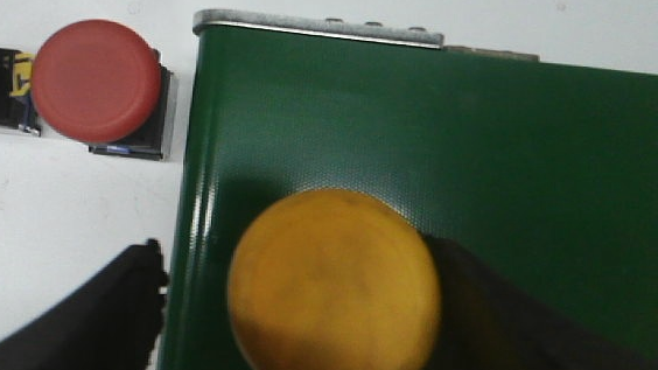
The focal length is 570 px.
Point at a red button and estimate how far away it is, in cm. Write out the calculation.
Location: (96, 72)
Opposite edges: (32, 81), (159, 81)
Apparent size = 159 - 32 = 127 px
True size: about 3.7 cm
Depth = focal length * true size / apparent size = 570 * 3.7 / 127 = 16.6 cm
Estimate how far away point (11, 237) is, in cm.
23.9
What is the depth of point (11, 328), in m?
0.235
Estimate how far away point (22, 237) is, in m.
0.239
